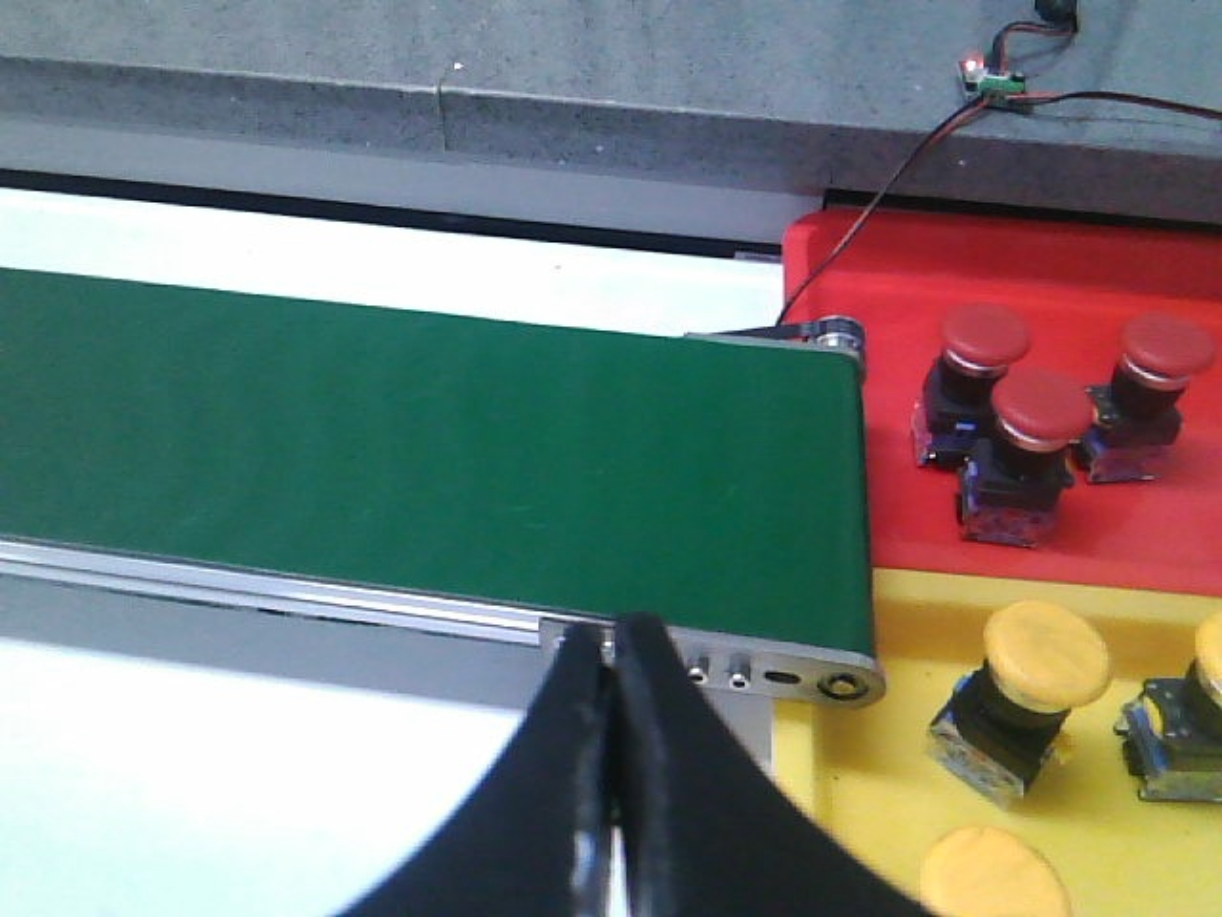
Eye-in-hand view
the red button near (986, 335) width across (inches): 1.4
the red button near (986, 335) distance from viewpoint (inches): 15.9
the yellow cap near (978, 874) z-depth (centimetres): 24.9
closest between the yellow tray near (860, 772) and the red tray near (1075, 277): yellow tray
